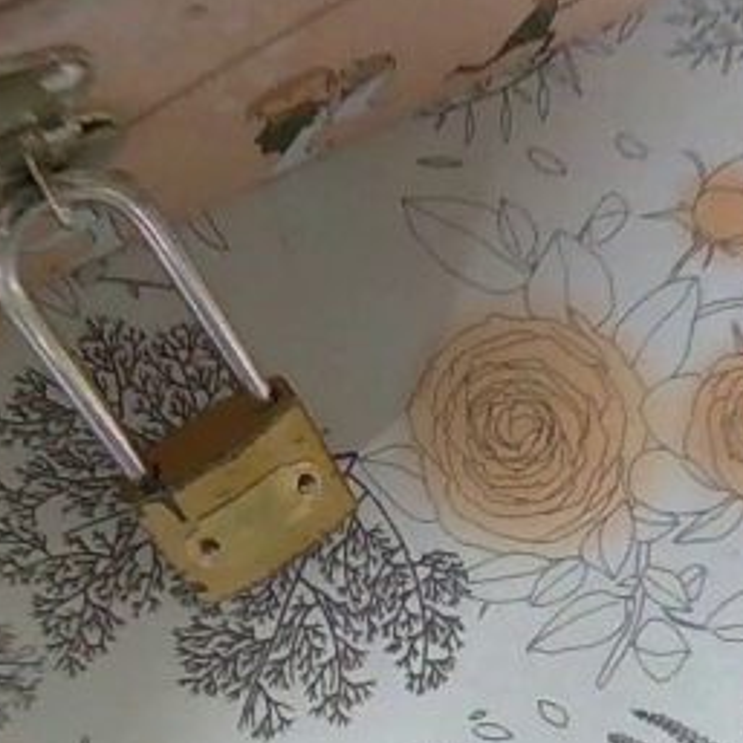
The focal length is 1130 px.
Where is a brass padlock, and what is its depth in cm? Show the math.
Position in the image: (241, 490)
Edge pixels: (87, 422), (229, 328)
Span in the image = √((229 - 87)² + (422 - 328)²) = 170 px
Real span ≈ 2.4 cm
Distance from the camera = focal length × real span / span in the image = 1130 × 2.4 / 170 = 16.0 cm
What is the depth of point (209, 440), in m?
0.166
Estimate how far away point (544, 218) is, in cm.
19.9
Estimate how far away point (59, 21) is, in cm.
11.5
